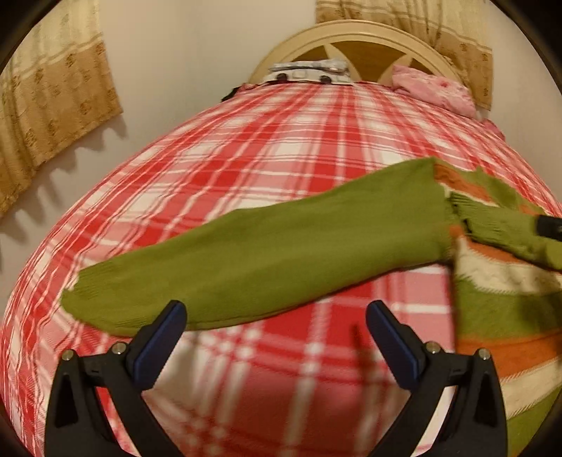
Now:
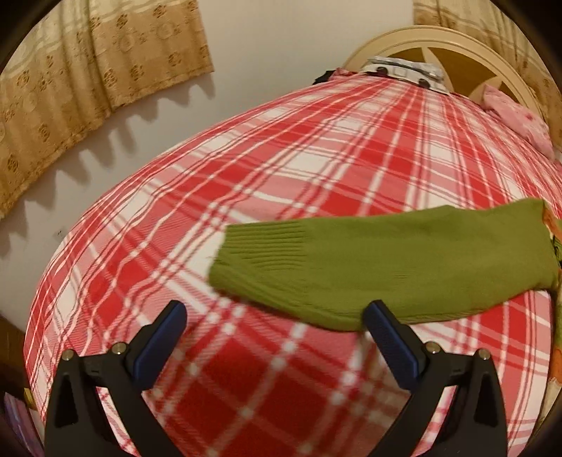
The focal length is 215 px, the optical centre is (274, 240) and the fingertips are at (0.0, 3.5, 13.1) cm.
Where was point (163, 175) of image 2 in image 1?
[58, 235]
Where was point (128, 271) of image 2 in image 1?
[38, 312]
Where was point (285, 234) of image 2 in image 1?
[102, 271]
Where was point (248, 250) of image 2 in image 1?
[82, 286]
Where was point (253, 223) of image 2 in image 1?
[89, 266]
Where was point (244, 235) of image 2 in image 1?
[83, 276]
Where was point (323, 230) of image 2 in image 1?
[125, 262]
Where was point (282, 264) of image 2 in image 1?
[95, 294]
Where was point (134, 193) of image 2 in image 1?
[43, 253]
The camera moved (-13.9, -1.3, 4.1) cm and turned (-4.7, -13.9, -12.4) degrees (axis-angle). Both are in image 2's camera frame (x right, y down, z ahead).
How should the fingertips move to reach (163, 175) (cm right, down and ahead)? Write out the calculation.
Match in image 1: (58, 235)
Lens distortion: too large to triangulate
Depth: about 26.6 cm
Right of the camera: about -15.7 cm
Down from the camera: about -9.2 cm
Offset = (right, down, depth) - fingertips = (-15.7, -9.2, 26.6) - (0.0, 3.5, 13.1) = (-15.7, -12.7, 13.5) cm
Between the fingers? no
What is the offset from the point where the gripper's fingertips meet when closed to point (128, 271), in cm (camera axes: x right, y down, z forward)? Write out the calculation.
Match in image 1: (38, 312)
Lens distortion: too large to triangulate
Depth: about 16.4 cm
Right of the camera: about -13.5 cm
Down from the camera: about 2.8 cm
Offset = (right, down, depth) - fingertips = (-13.5, 2.8, 16.4) - (0.0, 3.5, 13.1) = (-13.5, -0.7, 3.3) cm
Between the fingers? no
